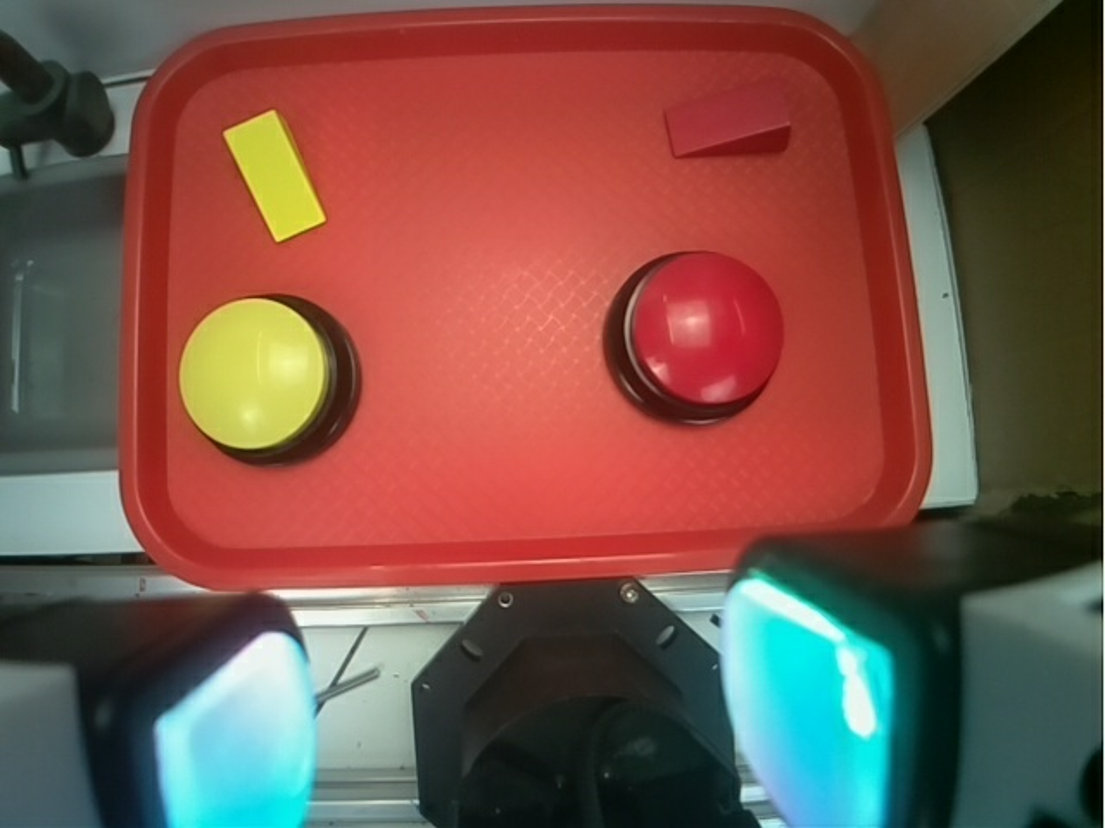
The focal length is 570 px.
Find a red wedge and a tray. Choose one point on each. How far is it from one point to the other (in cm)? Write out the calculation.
Red wedge: at (729, 125), depth ~ 30.3 cm
Tray: at (503, 518), depth ~ 29.5 cm
Offset in the image plane ~ 24.5 cm
Depth offset = 30.3 - 29.5 = 0.8 cm
Total distance = sqrt(offset in the image plane**2 + depth offset**2) = sqrt(24.5**2 + 0.8**2) = 24.5 cm
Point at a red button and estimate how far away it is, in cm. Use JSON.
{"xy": [701, 330], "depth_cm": 27.2}
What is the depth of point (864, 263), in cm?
30.8
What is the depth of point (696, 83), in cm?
31.6
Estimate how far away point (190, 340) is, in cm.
27.3
